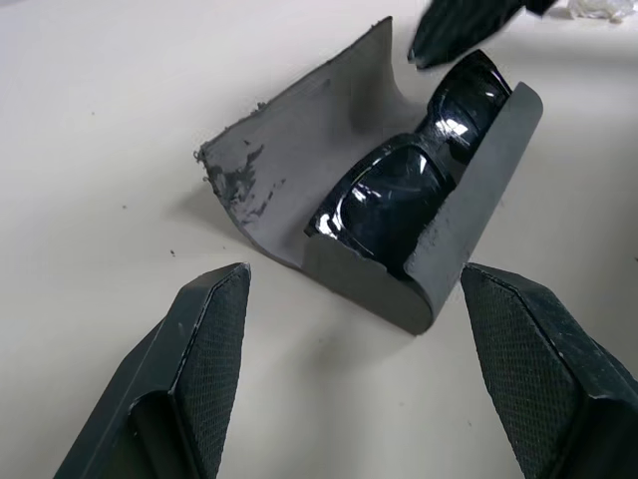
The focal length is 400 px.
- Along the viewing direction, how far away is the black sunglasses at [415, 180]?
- 16.1 centimeters
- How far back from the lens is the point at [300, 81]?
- 18.2 centimeters
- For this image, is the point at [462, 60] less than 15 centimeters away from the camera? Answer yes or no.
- no
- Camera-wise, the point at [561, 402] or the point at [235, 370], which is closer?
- the point at [561, 402]
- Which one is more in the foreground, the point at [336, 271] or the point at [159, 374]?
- the point at [159, 374]
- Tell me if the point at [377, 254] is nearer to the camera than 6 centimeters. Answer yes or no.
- no
